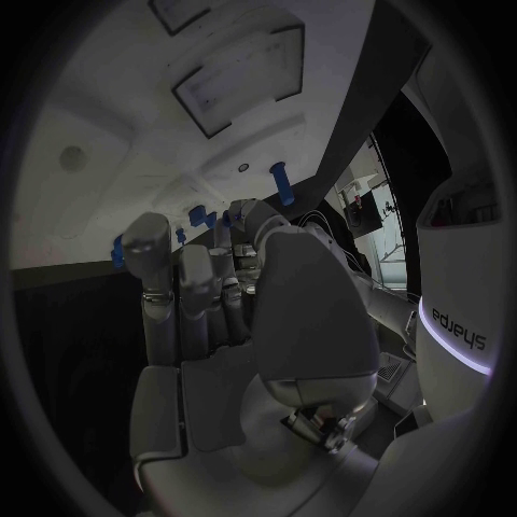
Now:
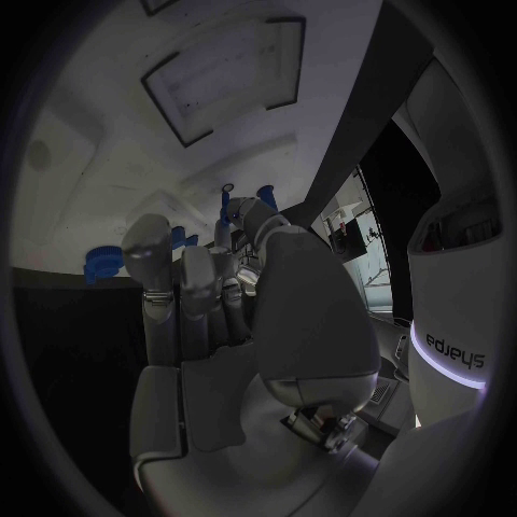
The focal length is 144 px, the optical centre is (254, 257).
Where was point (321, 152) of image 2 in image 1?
[329, 129]
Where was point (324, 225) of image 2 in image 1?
[339, 198]
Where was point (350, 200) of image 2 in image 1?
[365, 172]
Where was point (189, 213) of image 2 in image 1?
[209, 193]
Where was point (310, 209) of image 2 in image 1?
[323, 181]
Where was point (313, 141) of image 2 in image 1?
[321, 120]
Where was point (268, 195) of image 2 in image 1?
[280, 171]
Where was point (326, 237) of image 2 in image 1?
[341, 210]
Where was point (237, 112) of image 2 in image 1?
[251, 105]
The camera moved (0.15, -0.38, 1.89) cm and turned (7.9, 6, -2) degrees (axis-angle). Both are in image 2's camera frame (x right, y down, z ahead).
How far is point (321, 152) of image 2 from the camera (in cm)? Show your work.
In image 1: (329, 129)
Lens distortion: too large to triangulate
Depth by eye ~ 14.0 cm
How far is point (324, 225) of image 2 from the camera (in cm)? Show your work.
In image 1: (339, 198)
Lens distortion: too large to triangulate
Depth by eye ~ 148.6 cm
